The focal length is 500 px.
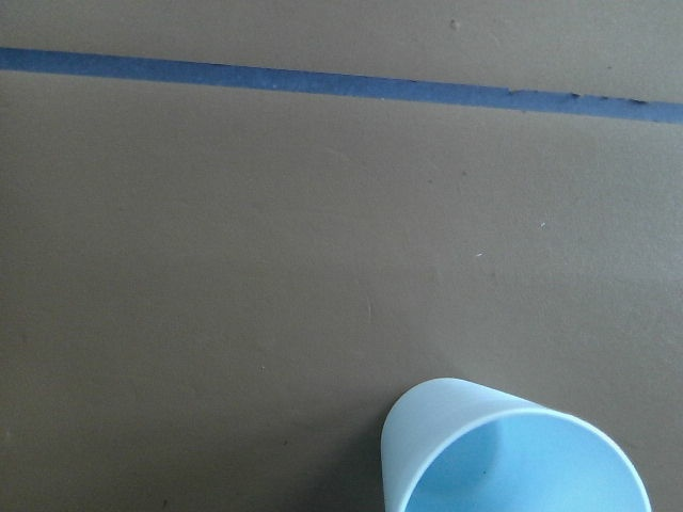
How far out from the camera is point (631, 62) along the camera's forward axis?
23.8 cm

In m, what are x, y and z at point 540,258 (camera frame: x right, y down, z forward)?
(0.092, 0.000, 0.231)

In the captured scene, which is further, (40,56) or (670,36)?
(670,36)

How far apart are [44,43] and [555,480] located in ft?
0.932

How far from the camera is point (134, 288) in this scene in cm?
21.6

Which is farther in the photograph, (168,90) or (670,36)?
(670,36)

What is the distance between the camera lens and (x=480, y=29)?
232 mm

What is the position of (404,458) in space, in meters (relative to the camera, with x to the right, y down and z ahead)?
(0.021, 0.066, 0.164)

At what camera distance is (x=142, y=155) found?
0.218 meters

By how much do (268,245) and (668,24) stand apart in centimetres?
22.2

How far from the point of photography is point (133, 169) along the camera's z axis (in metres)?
0.217

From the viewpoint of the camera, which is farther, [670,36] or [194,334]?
[670,36]

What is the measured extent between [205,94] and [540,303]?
0.589 feet

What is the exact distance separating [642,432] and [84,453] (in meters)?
0.252

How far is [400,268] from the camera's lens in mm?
226

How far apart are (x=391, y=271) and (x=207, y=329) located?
0.280ft

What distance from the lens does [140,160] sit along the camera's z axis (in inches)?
8.57

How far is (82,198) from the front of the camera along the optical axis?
0.706 ft

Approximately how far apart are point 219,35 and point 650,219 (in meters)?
0.218

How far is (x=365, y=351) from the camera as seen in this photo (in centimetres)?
22.3

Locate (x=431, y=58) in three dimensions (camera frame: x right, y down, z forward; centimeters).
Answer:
(4.2, -9.3, 23.0)
